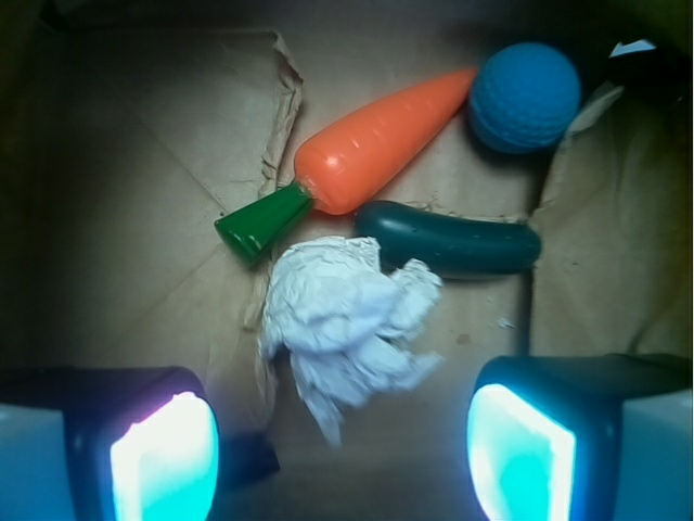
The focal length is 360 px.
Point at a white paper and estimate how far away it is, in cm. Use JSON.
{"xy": [345, 319], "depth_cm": 8.1}
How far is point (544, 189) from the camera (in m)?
0.14
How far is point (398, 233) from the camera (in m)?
0.12
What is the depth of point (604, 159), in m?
0.15
